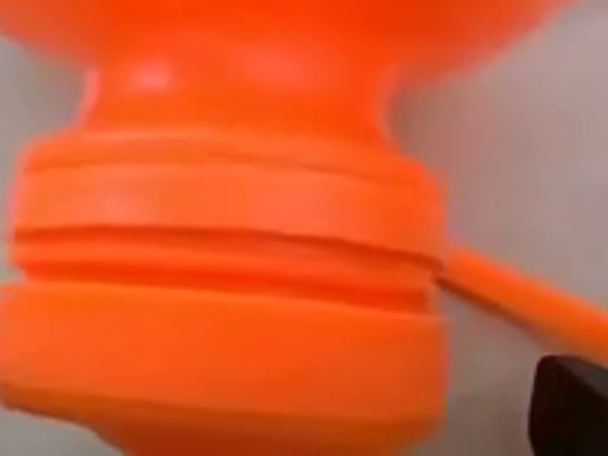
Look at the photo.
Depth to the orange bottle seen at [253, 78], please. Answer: approx. 92 millimeters
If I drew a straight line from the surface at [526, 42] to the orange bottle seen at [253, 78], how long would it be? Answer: approx. 68 millimeters
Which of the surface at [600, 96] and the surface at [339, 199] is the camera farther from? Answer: the surface at [600, 96]
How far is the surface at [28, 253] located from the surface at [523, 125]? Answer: approx. 79 millimeters
